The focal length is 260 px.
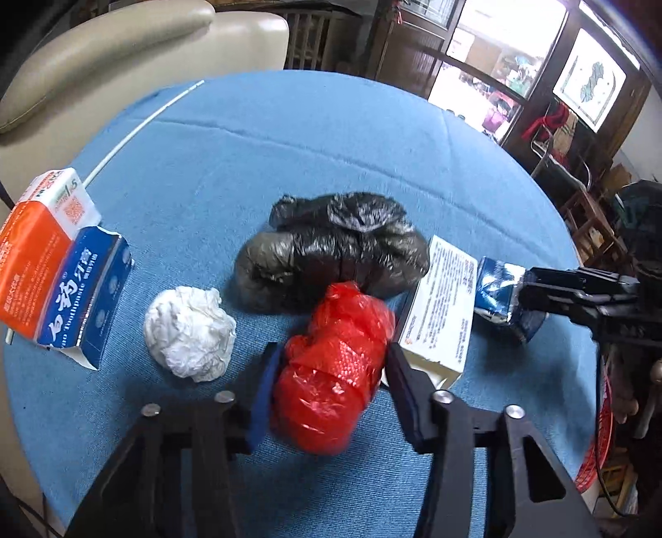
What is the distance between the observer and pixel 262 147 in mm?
238

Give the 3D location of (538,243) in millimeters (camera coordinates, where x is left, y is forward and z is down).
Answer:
(-276, 251, -55)

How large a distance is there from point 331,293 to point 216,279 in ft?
0.28

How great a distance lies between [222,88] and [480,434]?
55.4 centimetres

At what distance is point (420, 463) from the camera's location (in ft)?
0.38

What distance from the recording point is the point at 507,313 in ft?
0.51

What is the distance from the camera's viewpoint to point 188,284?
0.15m

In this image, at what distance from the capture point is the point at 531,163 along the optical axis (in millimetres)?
1598

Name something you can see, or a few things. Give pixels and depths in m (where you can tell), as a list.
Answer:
- crumpled red plastic bag (331, 373): 0.090 m
- black plastic bag (331, 248): 0.122 m
- red basket (603, 436)
- cream armchair (104, 54)
- blue-clothed round table (331, 145): 0.259 m
- white printed box (443, 306): 0.152 m

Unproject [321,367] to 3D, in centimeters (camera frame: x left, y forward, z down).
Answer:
(0.3, 9.1, 3.1)

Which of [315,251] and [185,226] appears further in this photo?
[185,226]

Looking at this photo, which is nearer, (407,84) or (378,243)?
(378,243)

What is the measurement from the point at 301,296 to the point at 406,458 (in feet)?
0.37

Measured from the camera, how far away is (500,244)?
22.7cm

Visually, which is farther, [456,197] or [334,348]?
[456,197]

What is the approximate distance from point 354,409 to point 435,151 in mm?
350

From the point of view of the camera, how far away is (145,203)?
0.18 m

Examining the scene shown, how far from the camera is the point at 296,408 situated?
0.09m
